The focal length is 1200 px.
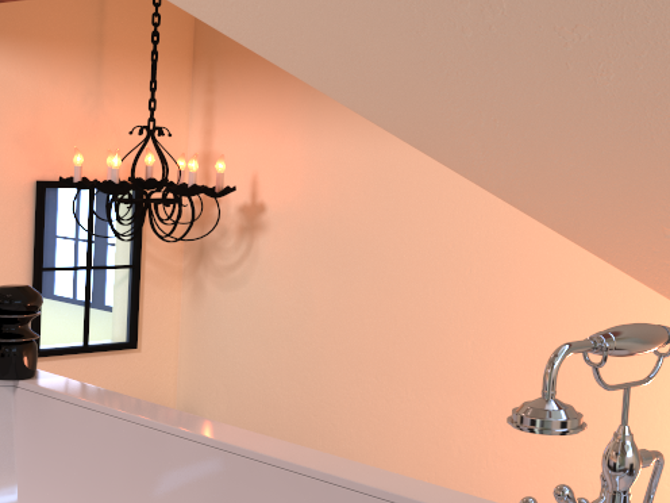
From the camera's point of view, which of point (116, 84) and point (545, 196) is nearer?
point (545, 196)

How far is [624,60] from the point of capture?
6.36ft

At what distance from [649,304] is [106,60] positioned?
7.30ft

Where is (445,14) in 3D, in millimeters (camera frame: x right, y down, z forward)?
(197, -423, 2130)

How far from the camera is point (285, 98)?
4.30 metres

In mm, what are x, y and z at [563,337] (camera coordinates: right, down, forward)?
(664, 249, 3453)

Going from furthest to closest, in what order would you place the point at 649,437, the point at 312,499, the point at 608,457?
the point at 649,437
the point at 312,499
the point at 608,457

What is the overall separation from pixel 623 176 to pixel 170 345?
9.58 feet

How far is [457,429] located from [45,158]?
174cm

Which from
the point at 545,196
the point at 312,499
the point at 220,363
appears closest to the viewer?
the point at 312,499

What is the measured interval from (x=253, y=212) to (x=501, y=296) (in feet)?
3.88

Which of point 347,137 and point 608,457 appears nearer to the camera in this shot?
point 608,457

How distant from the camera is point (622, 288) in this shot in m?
3.31

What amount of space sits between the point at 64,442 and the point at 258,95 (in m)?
2.15

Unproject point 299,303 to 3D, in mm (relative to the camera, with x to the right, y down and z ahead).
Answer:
(-126, 185, 4264)

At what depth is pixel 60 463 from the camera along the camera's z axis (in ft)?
8.25

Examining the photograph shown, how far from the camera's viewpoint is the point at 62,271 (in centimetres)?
436

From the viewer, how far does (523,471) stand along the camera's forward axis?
3.58 m

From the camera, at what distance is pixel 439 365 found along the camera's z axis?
3798 mm

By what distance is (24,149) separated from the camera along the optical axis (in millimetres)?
4216

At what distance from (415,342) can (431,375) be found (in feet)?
0.40

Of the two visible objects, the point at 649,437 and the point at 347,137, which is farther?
the point at 347,137

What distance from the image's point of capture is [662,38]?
1865mm
